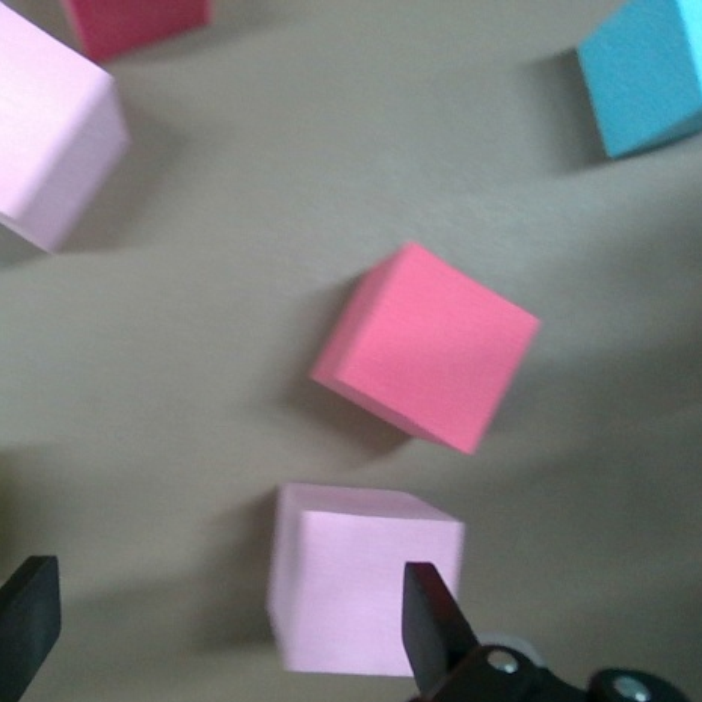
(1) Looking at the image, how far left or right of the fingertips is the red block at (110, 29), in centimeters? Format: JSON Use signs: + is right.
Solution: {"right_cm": -5.7}
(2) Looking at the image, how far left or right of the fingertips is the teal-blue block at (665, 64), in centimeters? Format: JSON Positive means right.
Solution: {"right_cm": 18.1}
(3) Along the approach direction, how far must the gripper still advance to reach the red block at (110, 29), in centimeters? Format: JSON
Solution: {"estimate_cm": 9.9}
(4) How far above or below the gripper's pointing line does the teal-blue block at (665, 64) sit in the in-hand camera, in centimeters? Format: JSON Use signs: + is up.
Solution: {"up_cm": 18.5}
